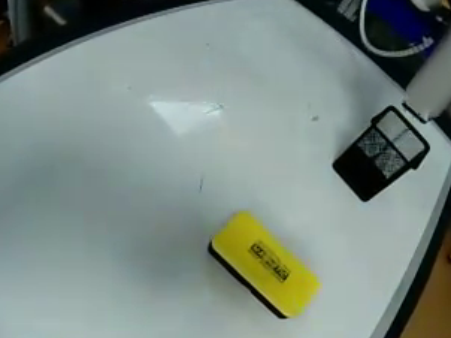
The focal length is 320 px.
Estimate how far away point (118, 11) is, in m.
0.418
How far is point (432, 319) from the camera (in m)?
1.403
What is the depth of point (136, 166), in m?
0.317
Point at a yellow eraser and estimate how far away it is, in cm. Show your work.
Pixel: (245, 249)
Endpoints: (224, 227), (306, 306)
Size in pixels = sqrt((306 - 224)**2 + (306 - 227)**2) = 114 px
True size ~ 10.9 cm
Distance = focal length * true size / size in pixels = 320 * 10.9 / 114 = 30.6 cm
